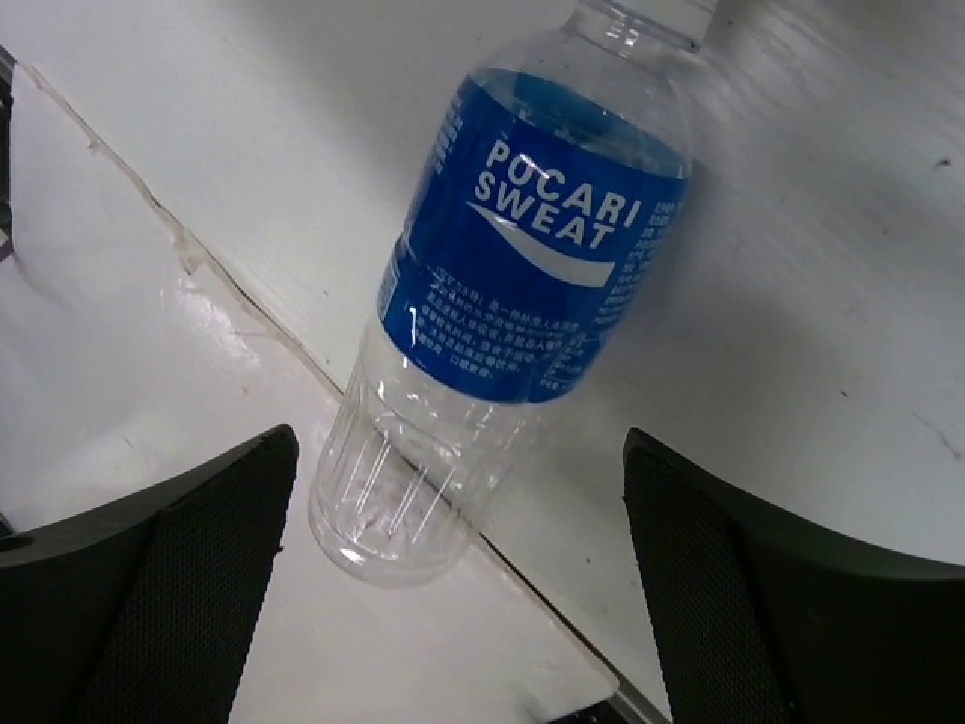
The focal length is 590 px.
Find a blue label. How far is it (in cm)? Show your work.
Location: (528, 248)
Endpoints: (450, 386), (591, 103)
Span in pixels = sqrt((591 - 450)^2 + (386 - 103)^2) = 316 px
Real span: about 7.4 cm
Distance = focal length * real span / span in pixels = 590 * 7.4 / 316 = 13.8 cm
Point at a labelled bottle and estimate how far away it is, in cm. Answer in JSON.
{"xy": [548, 202], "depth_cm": 12.3}
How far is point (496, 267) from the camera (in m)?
0.13
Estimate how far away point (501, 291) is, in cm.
13.5
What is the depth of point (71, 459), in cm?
44.6
